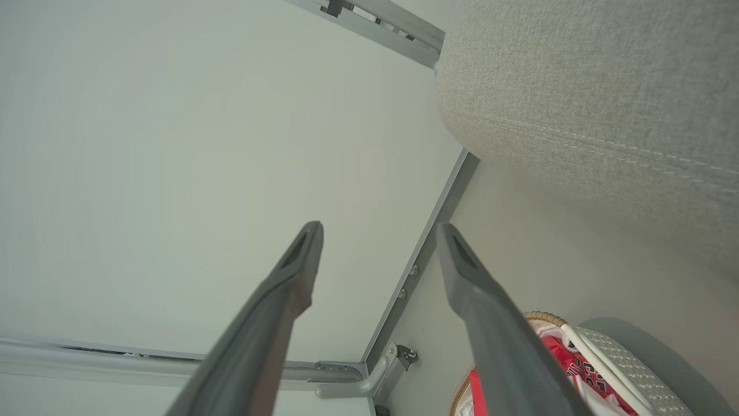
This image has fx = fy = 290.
Of the point at (537,237) and the point at (114,341), the more distant from the viewpoint is the point at (114,341).
The point at (73,18) and the point at (269,248) differ in depth, and the closer of them is the point at (73,18).
The distance between the lens and the point at (346,145) is 68 centimeters.
